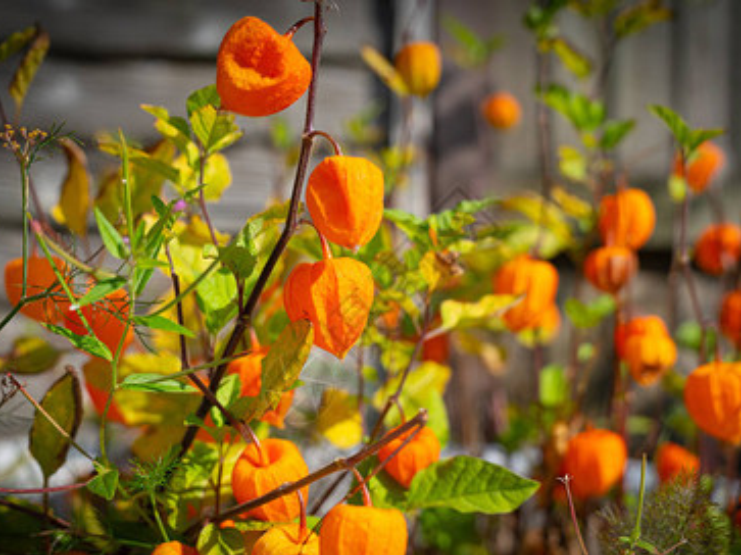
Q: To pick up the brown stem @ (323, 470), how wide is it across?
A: Roughly 0.4 centimeters.
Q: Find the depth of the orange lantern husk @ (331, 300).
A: Roughly 52.6 centimeters.
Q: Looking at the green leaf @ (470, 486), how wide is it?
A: Roughly 3.0 centimeters.
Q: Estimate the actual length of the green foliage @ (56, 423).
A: Roughly 6.3 centimeters.
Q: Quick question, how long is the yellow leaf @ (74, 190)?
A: Roughly 5.8 centimeters.
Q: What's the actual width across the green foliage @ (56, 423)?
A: Roughly 2.4 centimeters.
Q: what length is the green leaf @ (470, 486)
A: Roughly 7.1 centimeters.
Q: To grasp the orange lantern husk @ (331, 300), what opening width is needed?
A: Roughly 4.5 centimeters.
